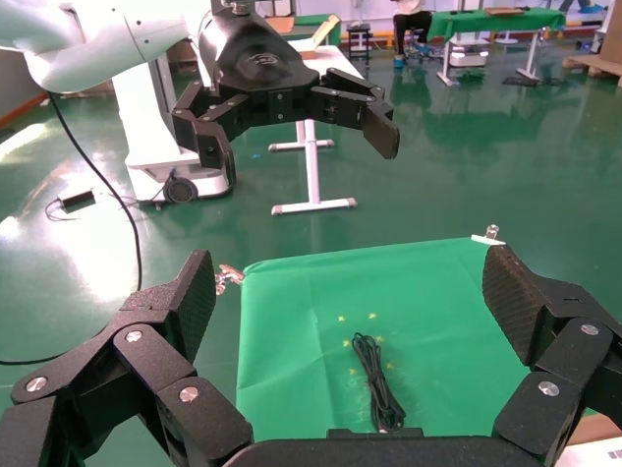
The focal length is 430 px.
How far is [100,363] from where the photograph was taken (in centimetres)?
9.7

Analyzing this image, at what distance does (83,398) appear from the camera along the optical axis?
8.9 cm

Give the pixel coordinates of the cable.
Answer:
[376, 380]

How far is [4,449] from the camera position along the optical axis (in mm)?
72

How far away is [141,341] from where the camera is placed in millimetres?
98

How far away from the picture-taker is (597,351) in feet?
0.296

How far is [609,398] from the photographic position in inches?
3.72

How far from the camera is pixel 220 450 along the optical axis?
0.070m

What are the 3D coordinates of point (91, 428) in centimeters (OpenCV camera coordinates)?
(-4.8, 4.3, 9.4)

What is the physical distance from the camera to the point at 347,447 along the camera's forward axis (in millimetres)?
67
